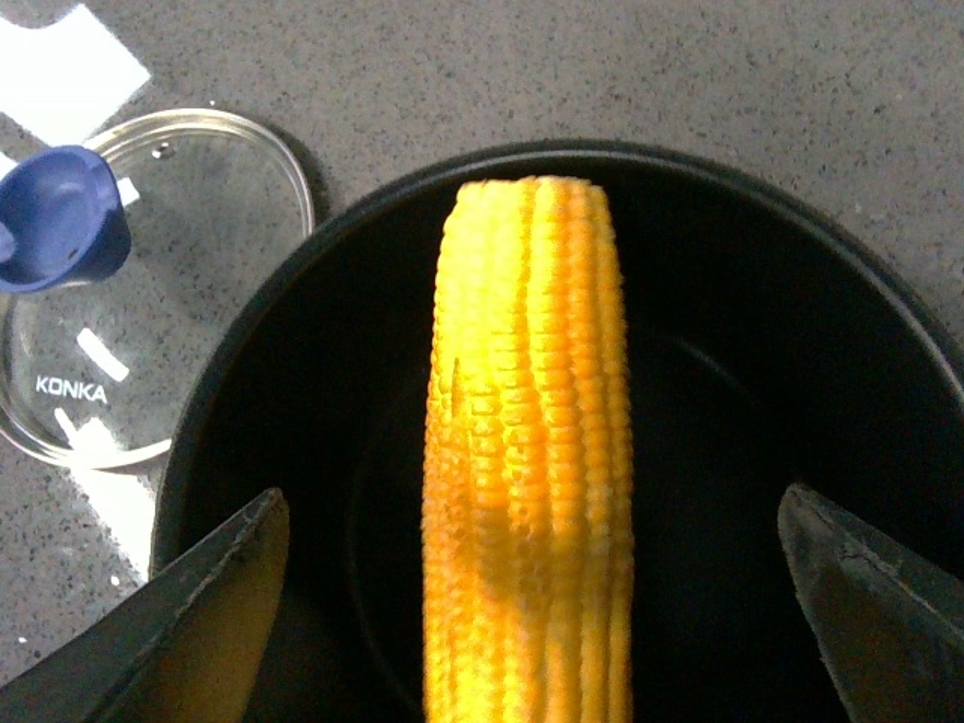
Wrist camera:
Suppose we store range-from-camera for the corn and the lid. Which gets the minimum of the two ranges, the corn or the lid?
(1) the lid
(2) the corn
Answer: 2
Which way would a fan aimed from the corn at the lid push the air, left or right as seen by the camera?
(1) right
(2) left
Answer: 2
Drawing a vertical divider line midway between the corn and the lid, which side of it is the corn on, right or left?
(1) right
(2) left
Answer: 1
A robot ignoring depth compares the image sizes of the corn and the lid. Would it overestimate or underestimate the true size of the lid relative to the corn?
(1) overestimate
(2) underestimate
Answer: 2
